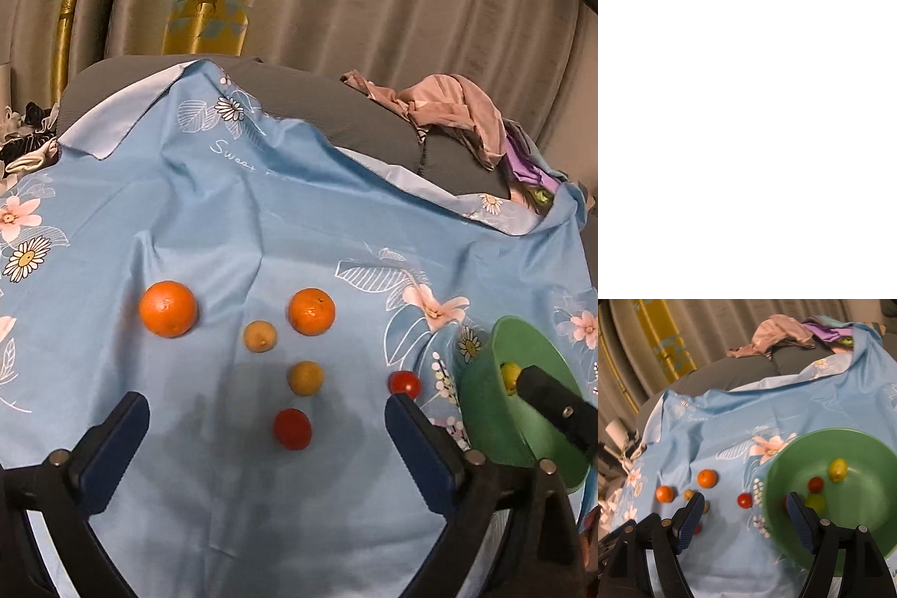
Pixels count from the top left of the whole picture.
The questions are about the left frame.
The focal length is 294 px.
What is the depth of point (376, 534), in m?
0.15
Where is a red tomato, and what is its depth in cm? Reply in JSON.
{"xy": [293, 429], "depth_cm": 18.5}
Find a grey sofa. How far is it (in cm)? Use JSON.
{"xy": [365, 125], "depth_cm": 45.8}
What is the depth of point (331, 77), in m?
0.70
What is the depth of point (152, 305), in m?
0.20
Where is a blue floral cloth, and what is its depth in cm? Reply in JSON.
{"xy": [221, 229], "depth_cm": 29.1}
